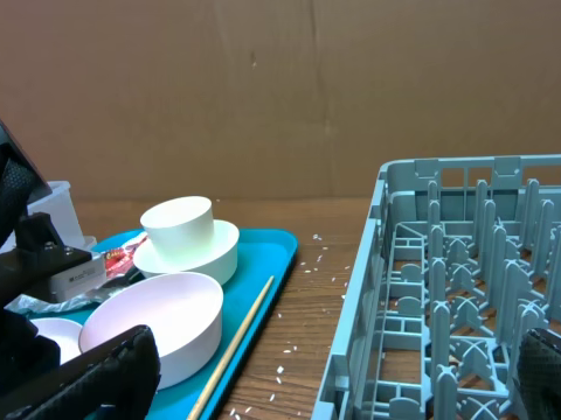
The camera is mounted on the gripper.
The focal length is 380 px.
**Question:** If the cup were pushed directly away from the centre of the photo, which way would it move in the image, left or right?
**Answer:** left

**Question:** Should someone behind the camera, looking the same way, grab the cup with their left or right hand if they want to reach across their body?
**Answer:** right

